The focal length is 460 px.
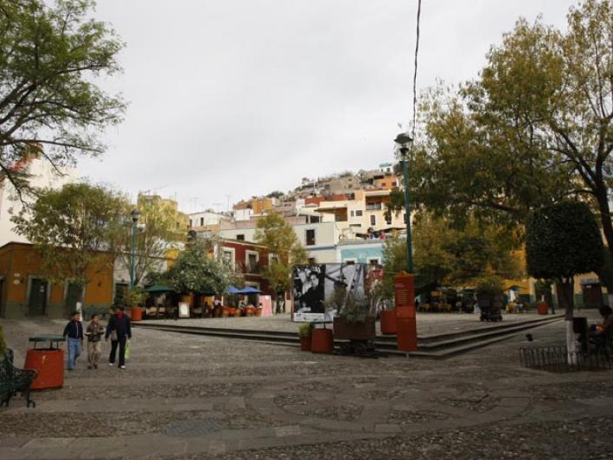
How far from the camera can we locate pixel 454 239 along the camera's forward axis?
35.5 m

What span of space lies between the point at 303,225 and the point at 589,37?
39.0 meters

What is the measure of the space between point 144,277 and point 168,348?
16846 mm

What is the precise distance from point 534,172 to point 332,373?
7.76 metres

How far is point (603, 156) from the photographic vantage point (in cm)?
1353

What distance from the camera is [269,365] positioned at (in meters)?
11.2

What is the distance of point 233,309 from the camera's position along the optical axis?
107 ft

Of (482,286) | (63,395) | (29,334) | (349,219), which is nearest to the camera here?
(63,395)

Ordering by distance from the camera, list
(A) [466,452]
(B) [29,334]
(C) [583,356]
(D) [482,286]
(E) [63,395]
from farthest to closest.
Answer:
(D) [482,286] → (B) [29,334] → (C) [583,356] → (E) [63,395] → (A) [466,452]

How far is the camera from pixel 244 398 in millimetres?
7598

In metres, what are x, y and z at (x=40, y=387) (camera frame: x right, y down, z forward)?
(-4.71, 2.79, 7.96)

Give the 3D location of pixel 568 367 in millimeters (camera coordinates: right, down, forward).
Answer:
(5553, 2928, 9918)

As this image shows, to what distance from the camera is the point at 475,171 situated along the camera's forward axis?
13.2 metres

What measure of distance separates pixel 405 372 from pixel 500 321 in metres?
14.5

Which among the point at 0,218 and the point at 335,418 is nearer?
the point at 335,418

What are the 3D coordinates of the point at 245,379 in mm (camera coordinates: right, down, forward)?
(-1256, 3042, 9307)

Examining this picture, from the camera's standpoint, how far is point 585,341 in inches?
432

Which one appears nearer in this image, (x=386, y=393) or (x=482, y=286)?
(x=386, y=393)

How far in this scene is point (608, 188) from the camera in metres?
16.0

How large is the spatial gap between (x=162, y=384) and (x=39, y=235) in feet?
65.9

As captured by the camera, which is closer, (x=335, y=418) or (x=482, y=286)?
(x=335, y=418)

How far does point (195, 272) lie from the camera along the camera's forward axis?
30.2 m

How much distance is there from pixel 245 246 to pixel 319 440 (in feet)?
123
